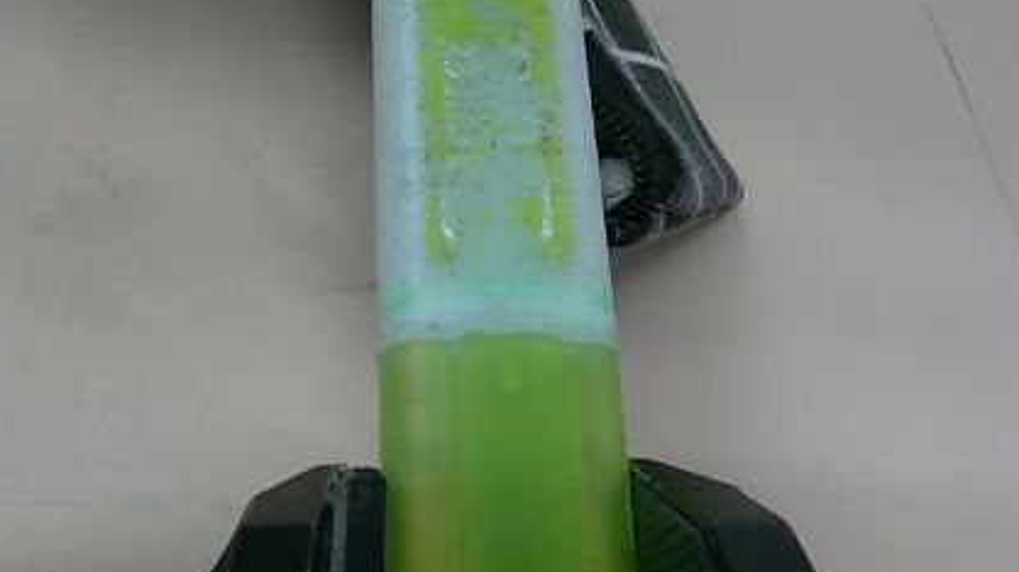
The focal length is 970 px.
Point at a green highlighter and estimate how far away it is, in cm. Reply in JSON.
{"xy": [507, 453], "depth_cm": 9.1}
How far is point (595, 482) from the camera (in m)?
0.091
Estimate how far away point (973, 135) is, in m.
0.309
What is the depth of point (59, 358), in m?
0.186
